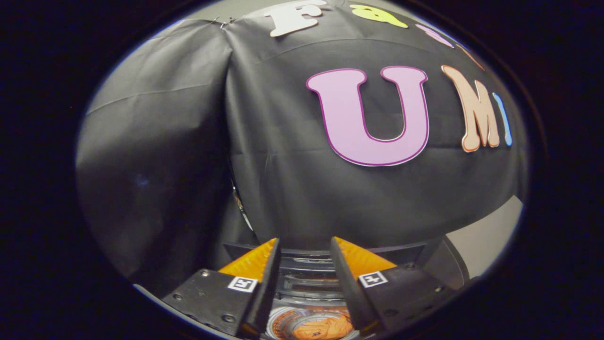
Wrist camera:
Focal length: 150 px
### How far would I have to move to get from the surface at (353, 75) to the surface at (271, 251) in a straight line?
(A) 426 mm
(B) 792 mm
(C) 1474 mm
(A) 426 mm

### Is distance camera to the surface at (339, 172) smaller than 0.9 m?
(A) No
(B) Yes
(B) Yes

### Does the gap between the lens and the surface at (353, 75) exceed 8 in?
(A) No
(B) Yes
(B) Yes

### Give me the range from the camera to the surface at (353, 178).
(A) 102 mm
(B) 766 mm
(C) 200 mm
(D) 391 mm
(D) 391 mm

